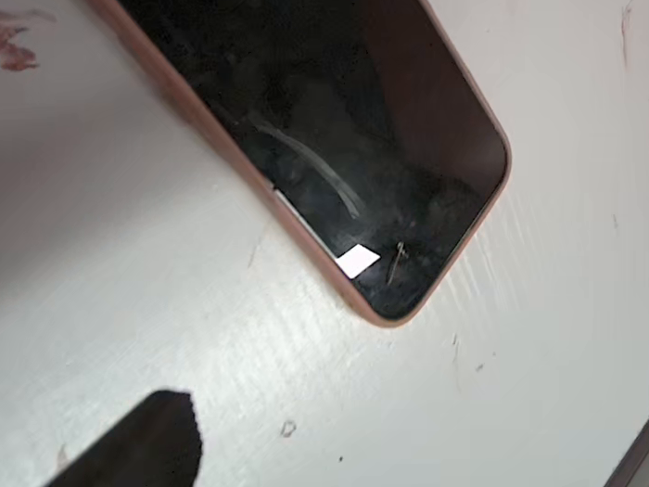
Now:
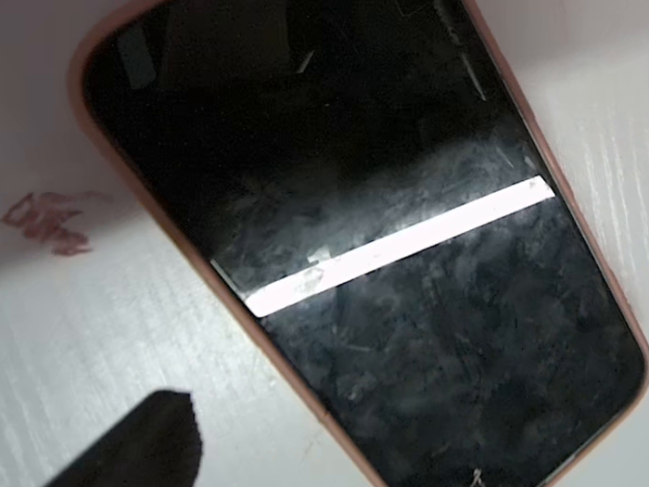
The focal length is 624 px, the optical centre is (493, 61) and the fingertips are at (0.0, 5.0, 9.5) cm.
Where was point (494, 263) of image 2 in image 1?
[384, 62]
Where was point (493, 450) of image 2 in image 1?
[409, 225]
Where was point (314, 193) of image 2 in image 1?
out of view
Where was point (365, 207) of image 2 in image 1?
[280, 9]
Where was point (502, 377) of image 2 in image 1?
[405, 159]
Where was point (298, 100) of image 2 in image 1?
out of view
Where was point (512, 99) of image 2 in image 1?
out of view
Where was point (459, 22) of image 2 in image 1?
out of view
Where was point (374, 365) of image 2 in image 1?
[305, 146]
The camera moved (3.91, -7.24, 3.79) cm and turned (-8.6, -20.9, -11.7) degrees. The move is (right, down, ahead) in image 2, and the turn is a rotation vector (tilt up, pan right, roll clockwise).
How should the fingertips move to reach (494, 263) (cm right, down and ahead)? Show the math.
In image 1: (384, 62)
Lens distortion: small
Corrected for the turn = (384, 62) rotated by (8.6, 20.9, 11.7) degrees = (625, -32)
Shift in y = -32 - 263 = -295 px
Pixels from centre = -32 - 61 = -93 px
Depth = (focal length * move down - pixels from centre * move ahead) / shift = (624 * (-7.24) - (-93) * 3.79) / (-295) = (-4517.76 - (-352.47)) / (-295) = -4165.29 / (-295) = 14.1 cm
Right of the camera ~ 0.0 cm
Down from the camera ~ 4.3 cm
Offset = (right, down, depth) - fingertips = (0.0, 4.3, 14.1) - (0.0, 5.0, 9.5) = (0.0, -0.7, 4.6) cm
Between the fingers? no
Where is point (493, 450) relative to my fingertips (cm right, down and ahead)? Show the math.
In image 1: (409, 225)
Lens distortion: small
Corrected for the turn = (409, 225) rotated by (8.6, 20.9, 11.7) degrees = (616, 132)
Shift in y = 132 - 450 = -318 px
Pixels from centre = 132 - 61 = 71 px
Depth = (focal length * move down - pixels from centre * move ahead) / shift = (624 * (-7.24) - 71 * 3.79) / (-318) = (-4517.76 - 269.09) / (-318) = -4786.85 / (-318) = 15.1 cm
Right of the camera ~ 0.0 cm
Down from the camera ~ 8.8 cm
Offset = (right, down, depth) - fingertips = (0.0, 8.8, 15.1) - (0.0, 5.0, 9.5) = (0.0, 3.8, 5.6) cm
Between the fingers? no
